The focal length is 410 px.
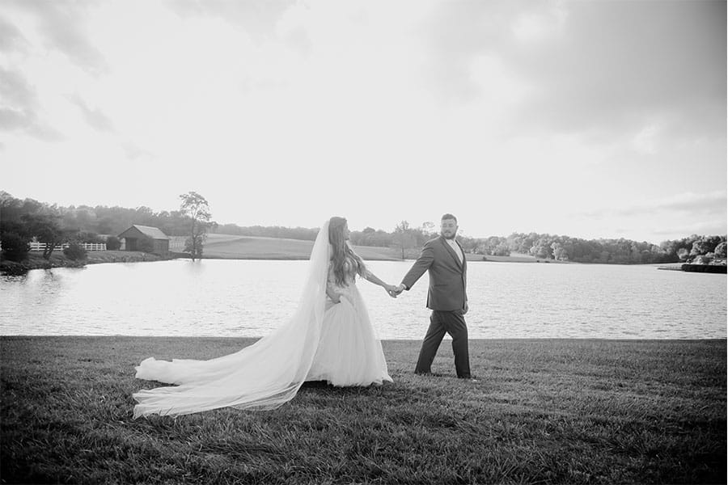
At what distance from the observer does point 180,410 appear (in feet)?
13.1

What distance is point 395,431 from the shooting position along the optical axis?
363 cm

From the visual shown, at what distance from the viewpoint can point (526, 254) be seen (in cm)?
4572

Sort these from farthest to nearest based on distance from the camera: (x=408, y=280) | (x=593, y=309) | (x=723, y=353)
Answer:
1. (x=593, y=309)
2. (x=723, y=353)
3. (x=408, y=280)

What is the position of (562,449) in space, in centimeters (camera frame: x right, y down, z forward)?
(164, 171, 340)

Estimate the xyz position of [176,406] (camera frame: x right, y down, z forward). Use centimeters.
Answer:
(-186, 162, 408)

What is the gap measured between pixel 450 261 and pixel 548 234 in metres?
47.3

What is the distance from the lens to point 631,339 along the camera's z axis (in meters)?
11.0

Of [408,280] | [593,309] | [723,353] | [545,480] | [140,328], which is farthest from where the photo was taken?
[593,309]

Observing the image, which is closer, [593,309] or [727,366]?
[727,366]

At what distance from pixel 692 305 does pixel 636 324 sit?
7.67 metres

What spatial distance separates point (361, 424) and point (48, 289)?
1867 cm

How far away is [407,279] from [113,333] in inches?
369

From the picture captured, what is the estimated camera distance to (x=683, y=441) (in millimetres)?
3596

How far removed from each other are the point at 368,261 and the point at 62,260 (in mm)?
29851

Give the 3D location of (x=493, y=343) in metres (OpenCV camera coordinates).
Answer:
(3.11, 2.43, 9.93)

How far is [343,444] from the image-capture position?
11.1 ft

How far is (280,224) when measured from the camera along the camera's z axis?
41.3 metres

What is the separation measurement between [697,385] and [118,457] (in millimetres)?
6911

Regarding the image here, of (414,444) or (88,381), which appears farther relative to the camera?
(88,381)

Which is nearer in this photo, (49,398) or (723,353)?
(49,398)

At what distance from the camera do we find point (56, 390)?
179 inches

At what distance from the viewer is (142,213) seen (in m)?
37.6
